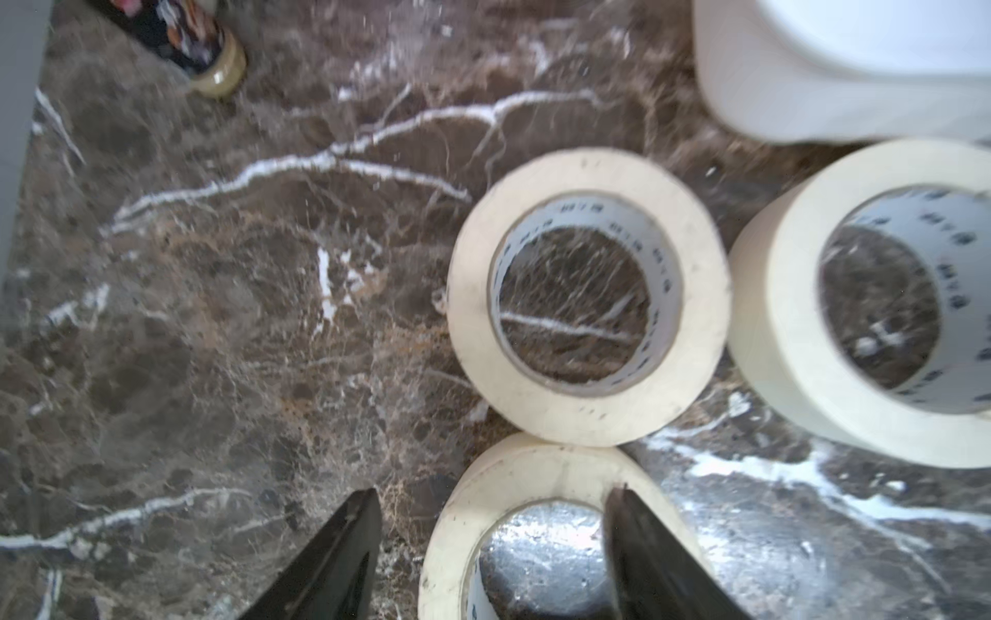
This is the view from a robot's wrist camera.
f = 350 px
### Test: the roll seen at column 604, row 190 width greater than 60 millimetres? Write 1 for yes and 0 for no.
1

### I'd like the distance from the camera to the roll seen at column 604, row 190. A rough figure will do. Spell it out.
One hundred forty-six millimetres.

